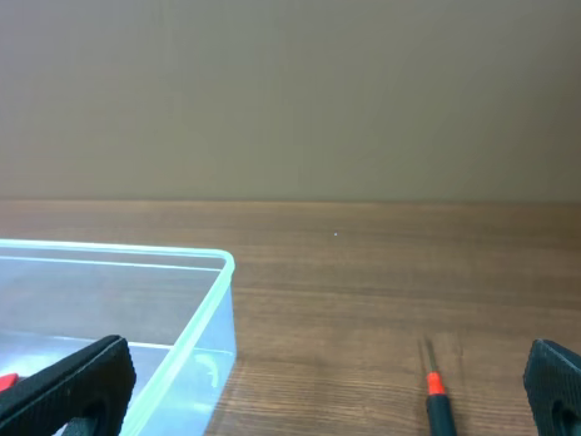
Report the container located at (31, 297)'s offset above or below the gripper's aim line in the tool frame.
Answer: 15.1 centimetres down
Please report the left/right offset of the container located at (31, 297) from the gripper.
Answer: 27.0 centimetres left
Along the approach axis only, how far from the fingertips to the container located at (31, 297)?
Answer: 22.2 centimetres
